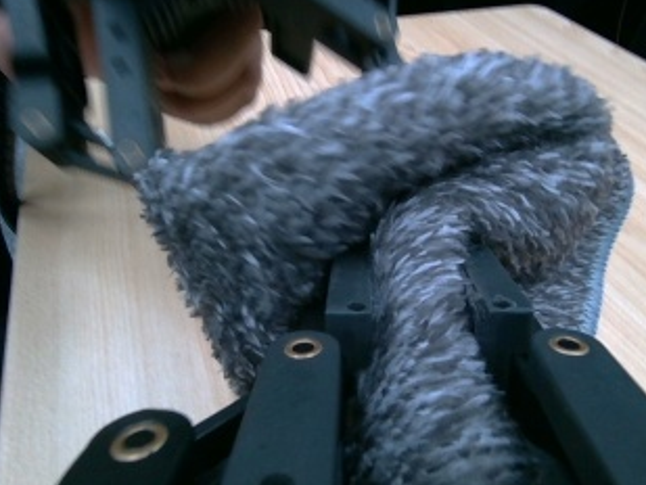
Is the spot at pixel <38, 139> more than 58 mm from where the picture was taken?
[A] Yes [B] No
[A] Yes
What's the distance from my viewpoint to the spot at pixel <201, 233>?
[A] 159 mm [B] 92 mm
[B] 92 mm
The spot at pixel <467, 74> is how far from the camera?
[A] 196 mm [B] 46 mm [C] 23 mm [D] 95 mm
[D] 95 mm
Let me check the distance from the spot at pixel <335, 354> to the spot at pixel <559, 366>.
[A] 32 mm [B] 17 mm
[A] 32 mm
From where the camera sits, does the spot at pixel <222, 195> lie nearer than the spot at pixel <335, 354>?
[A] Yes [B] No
[B] No
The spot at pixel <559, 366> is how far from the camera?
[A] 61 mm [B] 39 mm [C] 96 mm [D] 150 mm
[A] 61 mm
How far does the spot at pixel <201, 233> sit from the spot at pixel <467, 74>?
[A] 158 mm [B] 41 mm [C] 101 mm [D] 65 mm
[D] 65 mm
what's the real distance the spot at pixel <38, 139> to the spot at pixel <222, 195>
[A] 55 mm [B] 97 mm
[A] 55 mm
